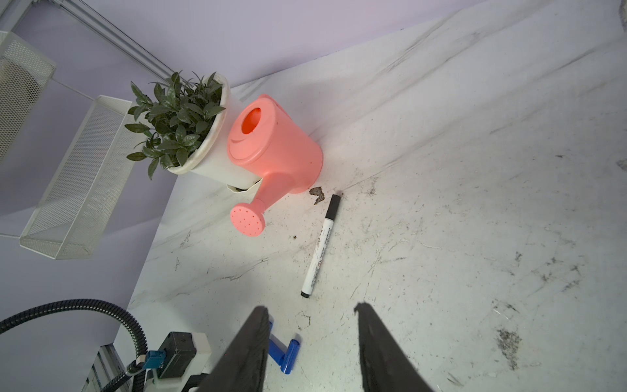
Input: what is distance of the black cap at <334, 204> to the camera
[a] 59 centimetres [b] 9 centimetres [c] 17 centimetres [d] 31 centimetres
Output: d
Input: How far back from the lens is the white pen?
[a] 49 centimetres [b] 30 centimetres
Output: b
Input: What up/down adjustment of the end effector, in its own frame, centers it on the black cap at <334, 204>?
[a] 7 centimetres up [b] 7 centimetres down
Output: b
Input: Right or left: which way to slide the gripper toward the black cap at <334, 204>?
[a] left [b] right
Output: b
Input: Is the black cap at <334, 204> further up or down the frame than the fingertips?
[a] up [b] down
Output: a
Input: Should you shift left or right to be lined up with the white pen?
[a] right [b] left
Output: a
